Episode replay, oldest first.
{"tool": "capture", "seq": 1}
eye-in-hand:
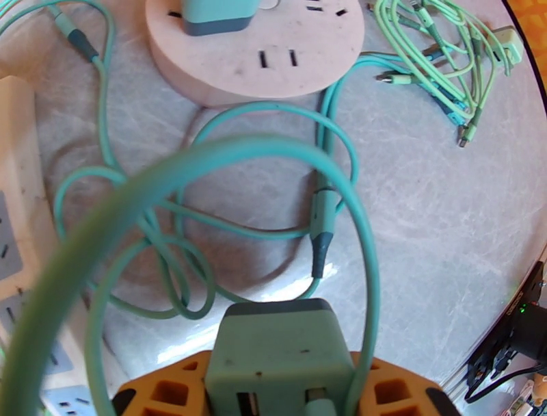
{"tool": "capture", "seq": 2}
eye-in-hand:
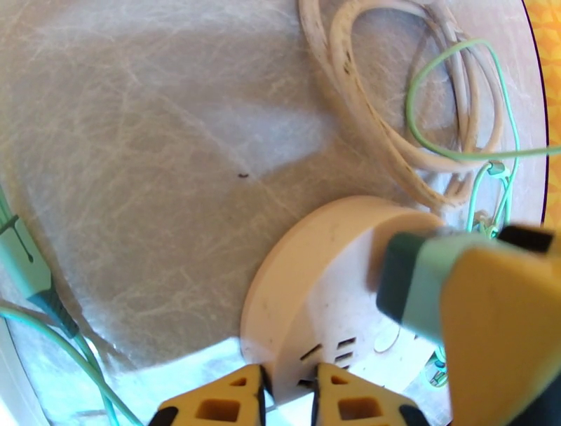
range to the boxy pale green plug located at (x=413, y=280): 69 millimeters.
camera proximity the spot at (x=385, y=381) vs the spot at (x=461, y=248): The spot at (x=461, y=248).
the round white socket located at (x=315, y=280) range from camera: 78 millimeters.
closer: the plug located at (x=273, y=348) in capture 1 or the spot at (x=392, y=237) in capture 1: The plug located at (x=273, y=348) in capture 1.
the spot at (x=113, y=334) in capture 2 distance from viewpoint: 83 millimeters.
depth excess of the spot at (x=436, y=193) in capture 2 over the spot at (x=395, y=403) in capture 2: 50 millimeters.
